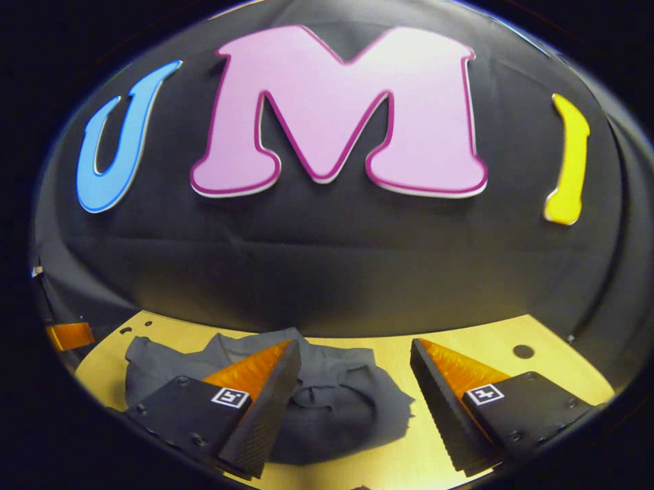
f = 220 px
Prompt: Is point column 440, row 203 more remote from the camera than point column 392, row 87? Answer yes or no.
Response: yes

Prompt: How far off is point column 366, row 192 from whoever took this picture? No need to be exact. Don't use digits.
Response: twenty-four centimetres

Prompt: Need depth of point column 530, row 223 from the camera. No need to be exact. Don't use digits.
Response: twenty-four centimetres

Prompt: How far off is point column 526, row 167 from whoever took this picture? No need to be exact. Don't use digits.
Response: twenty centimetres

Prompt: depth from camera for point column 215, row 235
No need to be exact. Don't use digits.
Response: twenty-eight centimetres

